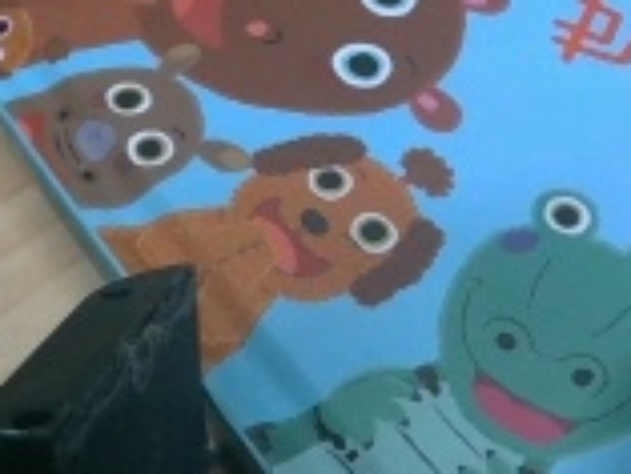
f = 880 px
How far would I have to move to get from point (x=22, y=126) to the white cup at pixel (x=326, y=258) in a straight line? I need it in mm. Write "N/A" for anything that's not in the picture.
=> N/A
What's the distance from my viewpoint to point (x=263, y=439)? I need it in mm.
=> 106
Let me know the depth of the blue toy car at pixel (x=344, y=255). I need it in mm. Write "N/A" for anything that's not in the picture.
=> N/A
depth of the frog illustration at pixel (x=552, y=335)
I need it in mm. Write "N/A" for anything that's not in the picture.
=> 115
